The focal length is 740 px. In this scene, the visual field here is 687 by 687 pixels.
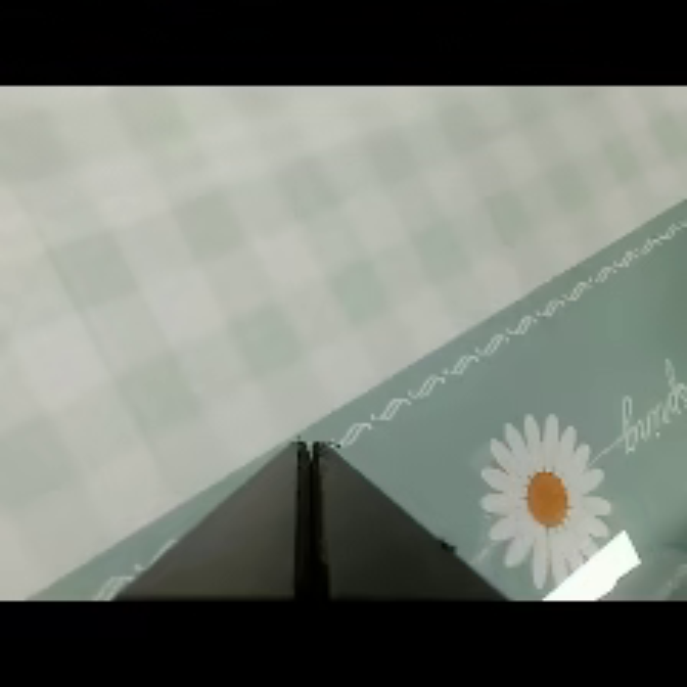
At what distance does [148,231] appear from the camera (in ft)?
1.44

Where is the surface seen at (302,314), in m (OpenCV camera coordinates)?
(-0.011, -0.026, 0.474)

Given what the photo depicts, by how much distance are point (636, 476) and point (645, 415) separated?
0.05 meters

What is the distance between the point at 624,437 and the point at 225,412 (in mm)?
332

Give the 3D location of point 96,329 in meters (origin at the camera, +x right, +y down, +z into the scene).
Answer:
(-0.125, -0.014, 0.413)

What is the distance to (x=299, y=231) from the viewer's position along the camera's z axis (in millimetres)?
486

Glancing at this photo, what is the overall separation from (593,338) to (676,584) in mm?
201

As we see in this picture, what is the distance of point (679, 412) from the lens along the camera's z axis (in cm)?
61.8

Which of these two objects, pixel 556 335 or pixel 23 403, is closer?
pixel 23 403

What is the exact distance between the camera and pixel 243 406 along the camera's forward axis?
0.44 meters

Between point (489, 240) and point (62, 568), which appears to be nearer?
point (62, 568)

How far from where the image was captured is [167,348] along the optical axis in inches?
16.89

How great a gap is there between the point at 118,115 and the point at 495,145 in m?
0.30

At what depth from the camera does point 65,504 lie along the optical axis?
1.266ft

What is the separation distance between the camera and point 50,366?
39.7 cm

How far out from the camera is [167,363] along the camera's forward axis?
0.43 m

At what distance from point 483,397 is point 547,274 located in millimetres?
125

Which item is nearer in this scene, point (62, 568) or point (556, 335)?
point (62, 568)

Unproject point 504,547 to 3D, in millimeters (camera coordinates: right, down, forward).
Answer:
(127, 133, 507)

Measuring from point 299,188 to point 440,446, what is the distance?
0.651ft

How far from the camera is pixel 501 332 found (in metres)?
0.55
